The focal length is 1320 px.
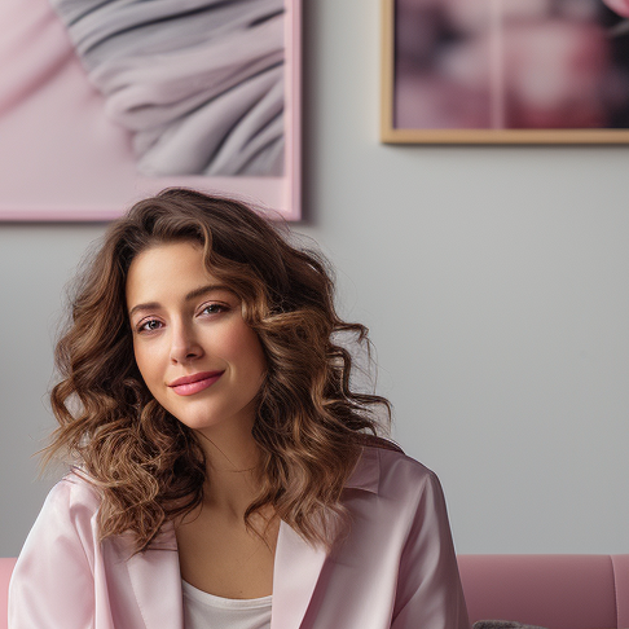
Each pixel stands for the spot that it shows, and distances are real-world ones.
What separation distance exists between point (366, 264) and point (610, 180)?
472mm

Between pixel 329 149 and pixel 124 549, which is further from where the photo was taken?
pixel 329 149

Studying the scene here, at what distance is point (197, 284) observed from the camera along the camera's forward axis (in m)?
1.65

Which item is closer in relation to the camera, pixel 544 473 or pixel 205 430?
pixel 205 430

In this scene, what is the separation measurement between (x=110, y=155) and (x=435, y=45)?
627mm

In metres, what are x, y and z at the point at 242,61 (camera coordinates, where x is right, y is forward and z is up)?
(-0.13, 2.47, 0.46)

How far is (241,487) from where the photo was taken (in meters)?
1.73

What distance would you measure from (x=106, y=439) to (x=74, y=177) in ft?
2.85

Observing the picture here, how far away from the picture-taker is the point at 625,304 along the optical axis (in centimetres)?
250

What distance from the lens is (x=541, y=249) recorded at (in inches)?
98.6

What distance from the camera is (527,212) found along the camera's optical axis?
2.51 metres

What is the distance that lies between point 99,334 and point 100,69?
889 mm

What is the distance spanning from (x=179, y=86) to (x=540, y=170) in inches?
26.8

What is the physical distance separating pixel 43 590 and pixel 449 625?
500mm

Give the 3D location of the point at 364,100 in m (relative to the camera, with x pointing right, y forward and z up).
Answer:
(0.09, 2.51, 0.39)

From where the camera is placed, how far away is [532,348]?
2490 mm

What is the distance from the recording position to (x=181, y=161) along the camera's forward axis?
2451 mm

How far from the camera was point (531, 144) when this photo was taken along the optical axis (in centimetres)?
251

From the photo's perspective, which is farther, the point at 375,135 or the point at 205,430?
the point at 375,135

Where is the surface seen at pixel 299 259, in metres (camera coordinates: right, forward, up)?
(-0.02, 1.74, 0.07)

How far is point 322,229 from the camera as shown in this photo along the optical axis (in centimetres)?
247
